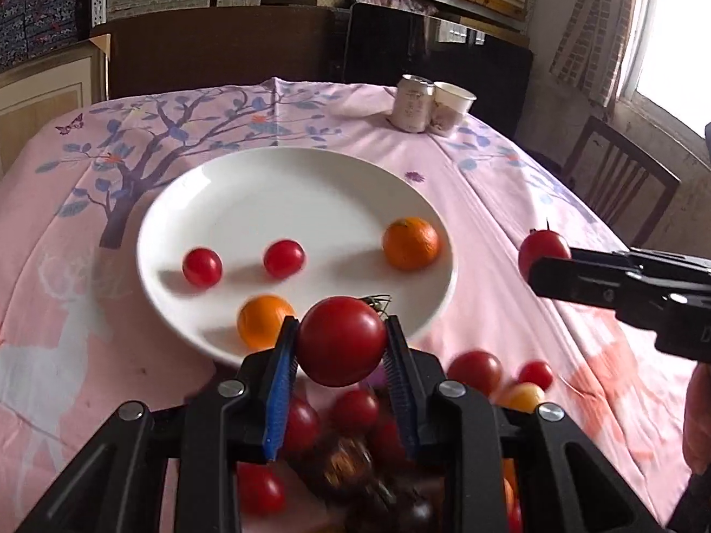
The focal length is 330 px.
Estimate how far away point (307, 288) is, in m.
0.256
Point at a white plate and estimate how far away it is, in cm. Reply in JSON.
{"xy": [291, 181], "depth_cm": 34.6}
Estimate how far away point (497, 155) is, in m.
0.511
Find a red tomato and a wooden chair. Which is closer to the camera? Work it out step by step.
Red tomato: at (342, 340), depth ≈ 10.1 cm
Wooden chair: at (621, 183), depth ≈ 70.4 cm
Compare the depths: 10.1 < 70.4
Closer to the camera: red tomato
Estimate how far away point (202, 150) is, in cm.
40.0
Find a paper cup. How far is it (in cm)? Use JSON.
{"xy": [453, 106], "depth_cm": 50.6}
